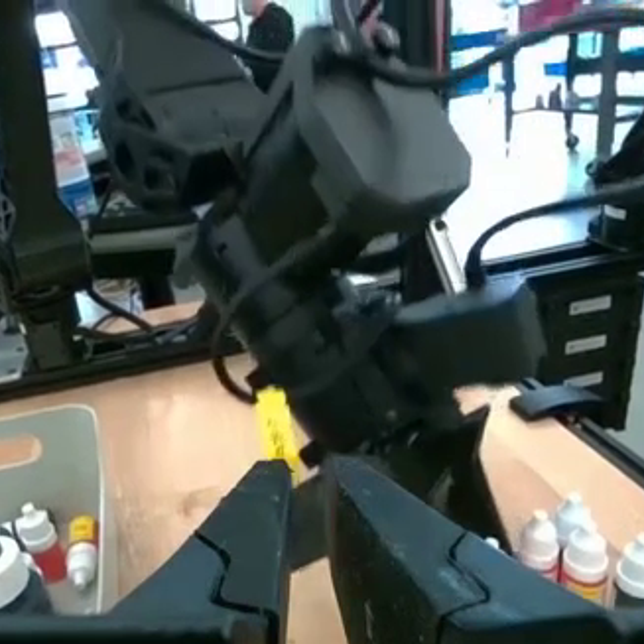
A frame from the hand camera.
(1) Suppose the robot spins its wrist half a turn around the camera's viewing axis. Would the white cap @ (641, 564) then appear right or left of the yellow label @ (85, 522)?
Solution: left
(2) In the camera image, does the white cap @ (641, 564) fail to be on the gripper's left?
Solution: yes
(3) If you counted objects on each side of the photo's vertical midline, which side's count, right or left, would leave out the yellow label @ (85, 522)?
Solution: right
